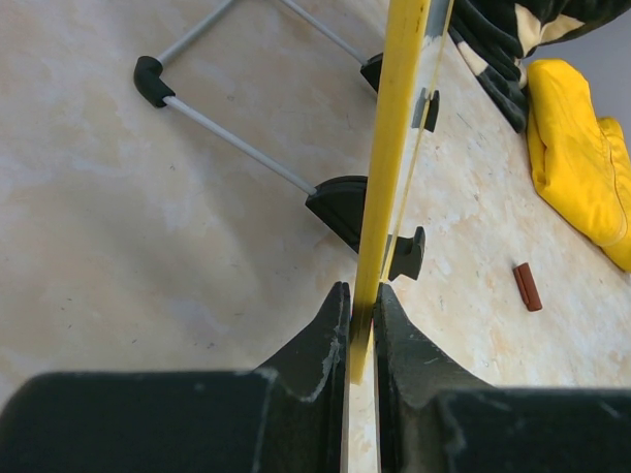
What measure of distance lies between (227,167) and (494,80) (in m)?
0.440

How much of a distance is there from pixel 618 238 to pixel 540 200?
12.3cm

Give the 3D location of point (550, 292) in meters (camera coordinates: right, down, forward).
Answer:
(0.221, 0.053, 0.397)

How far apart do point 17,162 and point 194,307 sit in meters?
0.081

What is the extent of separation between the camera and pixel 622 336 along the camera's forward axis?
1.532 ft

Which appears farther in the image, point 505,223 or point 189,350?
point 505,223

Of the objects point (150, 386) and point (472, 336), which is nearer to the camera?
point (150, 386)

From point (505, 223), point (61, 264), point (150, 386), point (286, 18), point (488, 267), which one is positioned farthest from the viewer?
point (505, 223)

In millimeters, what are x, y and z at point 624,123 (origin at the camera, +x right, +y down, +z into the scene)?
(531, -195, 711)

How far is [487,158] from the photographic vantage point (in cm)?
44.2

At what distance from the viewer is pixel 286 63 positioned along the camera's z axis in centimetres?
29.3

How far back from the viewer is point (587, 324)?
1.371 ft

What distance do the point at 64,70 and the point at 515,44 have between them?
0.524 metres

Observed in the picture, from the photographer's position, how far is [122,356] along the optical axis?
0.162 meters

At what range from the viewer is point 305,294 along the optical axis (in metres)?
0.221

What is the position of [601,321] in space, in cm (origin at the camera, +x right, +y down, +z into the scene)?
(30.5, 9.1, 44.4)

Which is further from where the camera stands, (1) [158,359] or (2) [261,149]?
(2) [261,149]

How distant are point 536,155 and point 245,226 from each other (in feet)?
1.417

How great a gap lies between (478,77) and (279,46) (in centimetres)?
33.0

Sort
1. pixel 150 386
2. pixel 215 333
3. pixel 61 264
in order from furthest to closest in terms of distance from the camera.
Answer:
1. pixel 215 333
2. pixel 61 264
3. pixel 150 386

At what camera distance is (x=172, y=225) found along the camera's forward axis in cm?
19.5

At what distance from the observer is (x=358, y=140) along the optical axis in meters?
0.306

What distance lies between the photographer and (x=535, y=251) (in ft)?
1.360
